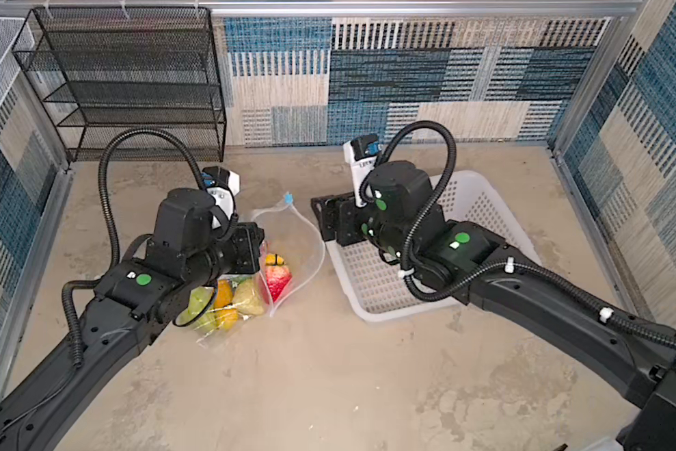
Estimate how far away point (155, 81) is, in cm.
111.2
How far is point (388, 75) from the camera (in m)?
1.114
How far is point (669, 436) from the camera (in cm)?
43.1
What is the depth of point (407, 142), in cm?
126.6
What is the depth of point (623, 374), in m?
0.457
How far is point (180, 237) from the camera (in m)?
0.572
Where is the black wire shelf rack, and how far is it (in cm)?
(89, 68), 108.4 cm
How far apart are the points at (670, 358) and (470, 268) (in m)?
0.180
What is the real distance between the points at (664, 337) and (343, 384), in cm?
52.5
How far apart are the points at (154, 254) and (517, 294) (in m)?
0.389
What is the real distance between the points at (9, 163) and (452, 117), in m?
0.967
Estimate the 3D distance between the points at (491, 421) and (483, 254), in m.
0.434
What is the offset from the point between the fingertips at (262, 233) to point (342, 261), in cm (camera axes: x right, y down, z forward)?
13.5, 5.8, 13.3
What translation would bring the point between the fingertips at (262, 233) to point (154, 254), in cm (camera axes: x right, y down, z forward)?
-11.0, 1.0, -19.9
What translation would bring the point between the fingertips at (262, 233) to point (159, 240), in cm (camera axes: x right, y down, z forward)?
-10.3, -0.6, -20.4
